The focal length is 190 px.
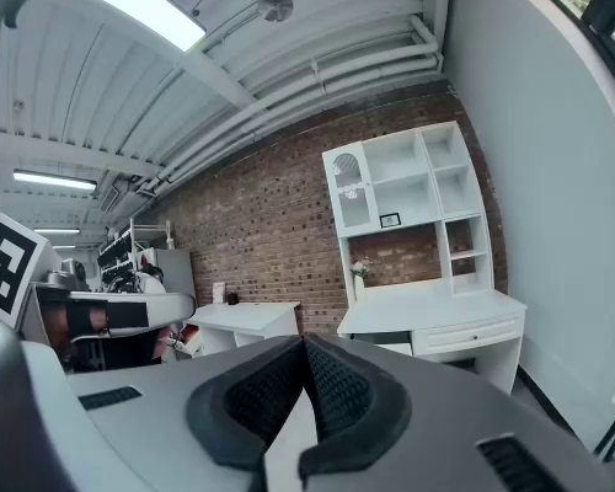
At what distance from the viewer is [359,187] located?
1178 millimetres

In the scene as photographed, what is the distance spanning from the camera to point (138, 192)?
2.270 meters

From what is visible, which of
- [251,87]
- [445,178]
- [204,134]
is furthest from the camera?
[204,134]

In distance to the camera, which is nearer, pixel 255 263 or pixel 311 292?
pixel 311 292

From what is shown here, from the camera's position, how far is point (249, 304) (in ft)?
6.034

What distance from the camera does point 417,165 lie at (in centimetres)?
121.4

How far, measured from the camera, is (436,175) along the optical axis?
42.07 inches

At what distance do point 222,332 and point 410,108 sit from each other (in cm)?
265.4

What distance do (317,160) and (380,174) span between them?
588 millimetres

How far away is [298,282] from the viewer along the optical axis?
1721mm

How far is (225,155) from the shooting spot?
203.2 cm

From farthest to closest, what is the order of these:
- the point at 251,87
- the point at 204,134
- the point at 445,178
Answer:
the point at 204,134
the point at 251,87
the point at 445,178

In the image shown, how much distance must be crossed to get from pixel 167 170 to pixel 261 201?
1.369 metres

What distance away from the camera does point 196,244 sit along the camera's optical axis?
90.26 inches

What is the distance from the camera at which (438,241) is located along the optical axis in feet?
3.853

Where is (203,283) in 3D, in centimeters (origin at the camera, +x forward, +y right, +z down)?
(225.6, -137.0, 50.1)

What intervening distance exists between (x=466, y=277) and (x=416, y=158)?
0.955 m

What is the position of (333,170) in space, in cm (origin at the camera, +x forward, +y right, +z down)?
(124.1, 18.6, -53.1)

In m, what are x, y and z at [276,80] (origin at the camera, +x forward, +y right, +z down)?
(1.427, -0.306, -1.601)

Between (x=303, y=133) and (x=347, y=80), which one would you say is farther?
(x=303, y=133)

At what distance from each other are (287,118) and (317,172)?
61.6 cm

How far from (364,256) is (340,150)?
0.839 metres

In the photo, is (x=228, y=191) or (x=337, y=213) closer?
(x=337, y=213)
